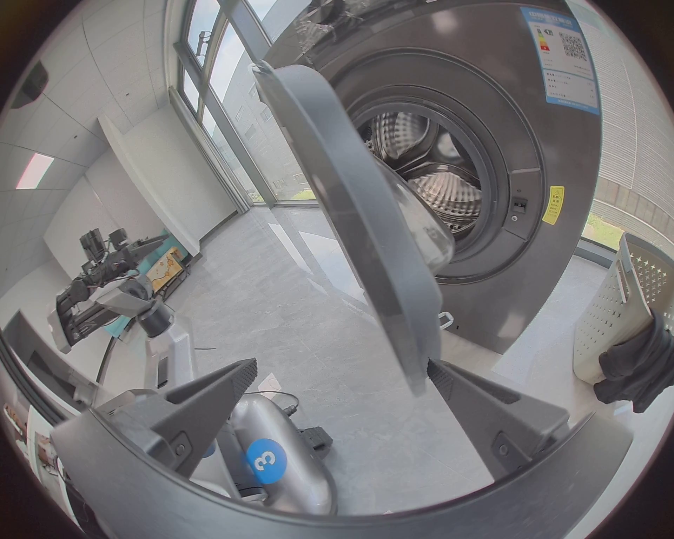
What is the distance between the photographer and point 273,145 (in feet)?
4.99

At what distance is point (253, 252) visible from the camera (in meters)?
1.60

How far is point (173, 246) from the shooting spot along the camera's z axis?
6.986 ft

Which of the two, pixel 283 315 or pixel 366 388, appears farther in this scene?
pixel 283 315

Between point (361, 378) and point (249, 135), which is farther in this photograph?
point (249, 135)

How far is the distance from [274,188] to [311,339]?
214.8 centimetres

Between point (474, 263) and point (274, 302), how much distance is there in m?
0.93

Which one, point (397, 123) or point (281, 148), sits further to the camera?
point (281, 148)

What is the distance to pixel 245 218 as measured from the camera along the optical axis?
2.79m

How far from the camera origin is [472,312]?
371mm

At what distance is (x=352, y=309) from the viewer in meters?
0.74

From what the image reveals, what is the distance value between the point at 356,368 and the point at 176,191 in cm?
382.7

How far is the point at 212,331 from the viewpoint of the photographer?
1015 mm

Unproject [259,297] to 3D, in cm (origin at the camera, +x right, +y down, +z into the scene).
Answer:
(-47.5, 16.8, 106.2)

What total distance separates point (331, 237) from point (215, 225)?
9.989 feet

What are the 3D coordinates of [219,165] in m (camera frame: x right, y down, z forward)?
(-2.065, -1.812, 2.586)

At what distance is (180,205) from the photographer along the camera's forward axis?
8.250 feet

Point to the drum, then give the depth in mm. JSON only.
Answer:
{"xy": [434, 189], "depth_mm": 507}
